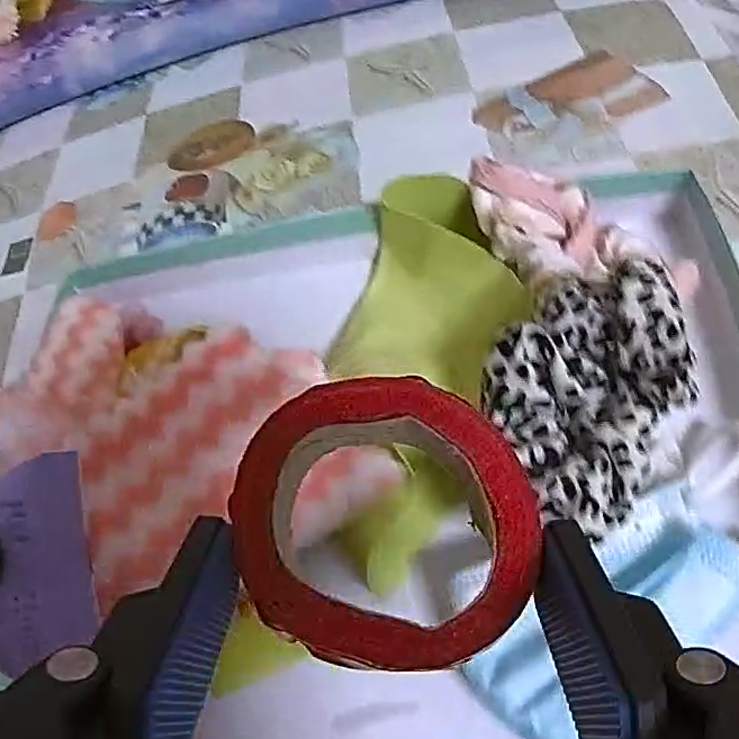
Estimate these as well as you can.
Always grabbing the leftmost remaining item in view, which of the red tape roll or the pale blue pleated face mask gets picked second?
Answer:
the pale blue pleated face mask
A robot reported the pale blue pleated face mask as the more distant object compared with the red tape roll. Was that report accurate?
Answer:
yes
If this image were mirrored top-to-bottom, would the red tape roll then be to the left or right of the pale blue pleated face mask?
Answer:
left
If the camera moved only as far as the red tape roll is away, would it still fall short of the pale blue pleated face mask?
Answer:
yes
